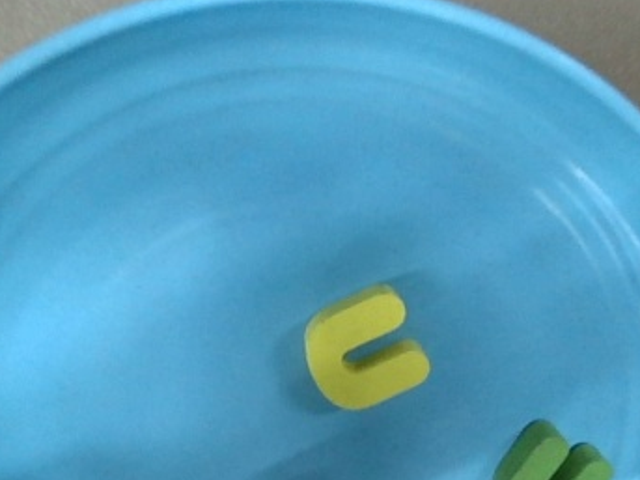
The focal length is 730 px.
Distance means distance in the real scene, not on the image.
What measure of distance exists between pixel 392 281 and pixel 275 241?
0.088 ft

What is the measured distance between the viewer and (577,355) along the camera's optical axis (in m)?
0.162

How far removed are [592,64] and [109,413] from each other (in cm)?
12.8

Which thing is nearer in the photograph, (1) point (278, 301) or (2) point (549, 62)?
(2) point (549, 62)

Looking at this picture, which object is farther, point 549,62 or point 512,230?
point 512,230

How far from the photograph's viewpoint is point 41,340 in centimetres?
15.2

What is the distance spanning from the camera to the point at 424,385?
162mm

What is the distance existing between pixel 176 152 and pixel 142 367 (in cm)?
4.7

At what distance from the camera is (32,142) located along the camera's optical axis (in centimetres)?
13.7

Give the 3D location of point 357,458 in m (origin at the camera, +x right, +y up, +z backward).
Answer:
(0.009, -0.051, -0.165)

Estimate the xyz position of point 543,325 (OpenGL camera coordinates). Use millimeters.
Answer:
(50, -19, -160)

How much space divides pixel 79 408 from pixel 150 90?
7.0cm

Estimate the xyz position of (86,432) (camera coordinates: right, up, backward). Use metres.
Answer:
(-0.052, -0.043, -0.158)

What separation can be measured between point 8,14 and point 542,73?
100 mm

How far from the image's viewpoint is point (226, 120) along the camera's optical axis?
143 mm

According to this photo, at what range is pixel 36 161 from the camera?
0.457ft

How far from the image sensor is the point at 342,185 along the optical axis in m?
0.150

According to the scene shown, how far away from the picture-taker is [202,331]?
0.155 metres

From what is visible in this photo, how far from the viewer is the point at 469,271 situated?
0.157 meters

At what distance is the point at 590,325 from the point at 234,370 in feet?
0.263
